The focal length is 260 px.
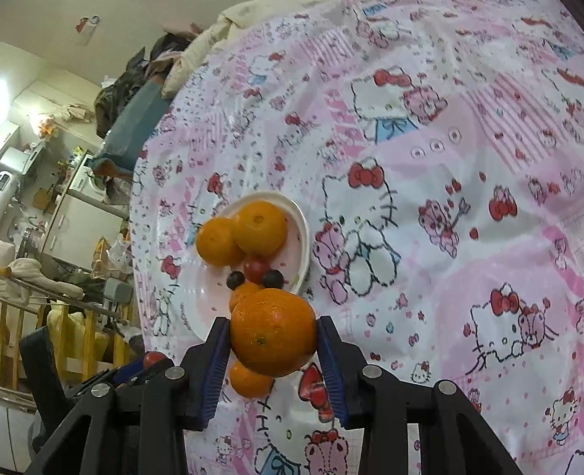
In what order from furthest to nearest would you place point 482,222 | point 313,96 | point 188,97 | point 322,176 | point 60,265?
1. point 60,265
2. point 188,97
3. point 313,96
4. point 322,176
5. point 482,222

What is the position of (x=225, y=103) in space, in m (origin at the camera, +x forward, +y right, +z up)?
(0.511, -0.141, 0.302)

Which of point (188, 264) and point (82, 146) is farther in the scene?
point (82, 146)

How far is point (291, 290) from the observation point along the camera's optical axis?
0.795 ft

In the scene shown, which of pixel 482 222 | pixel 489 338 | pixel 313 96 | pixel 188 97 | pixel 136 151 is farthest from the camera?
pixel 188 97

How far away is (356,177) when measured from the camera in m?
0.26

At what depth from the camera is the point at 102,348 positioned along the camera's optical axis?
1309mm

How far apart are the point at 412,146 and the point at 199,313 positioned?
31.6 centimetres

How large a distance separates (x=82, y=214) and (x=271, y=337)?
2.78 meters

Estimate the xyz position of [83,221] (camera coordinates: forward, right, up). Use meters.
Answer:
(1.943, -2.027, 0.206)

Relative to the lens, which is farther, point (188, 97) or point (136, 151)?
point (188, 97)

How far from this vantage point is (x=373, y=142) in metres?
0.26

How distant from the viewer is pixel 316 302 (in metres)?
0.24

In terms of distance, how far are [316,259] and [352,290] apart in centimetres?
5.3

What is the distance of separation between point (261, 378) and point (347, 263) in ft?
0.45

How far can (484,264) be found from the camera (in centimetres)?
16.2

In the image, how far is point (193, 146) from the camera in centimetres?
51.3

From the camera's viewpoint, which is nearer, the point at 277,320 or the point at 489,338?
the point at 277,320

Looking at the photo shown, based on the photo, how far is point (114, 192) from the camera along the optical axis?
0.78 meters

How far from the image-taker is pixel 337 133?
302 millimetres

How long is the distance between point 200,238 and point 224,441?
0.821 ft

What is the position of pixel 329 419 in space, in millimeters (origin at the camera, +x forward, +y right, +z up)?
(178, 35, -151)

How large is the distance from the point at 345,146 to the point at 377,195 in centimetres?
8.4
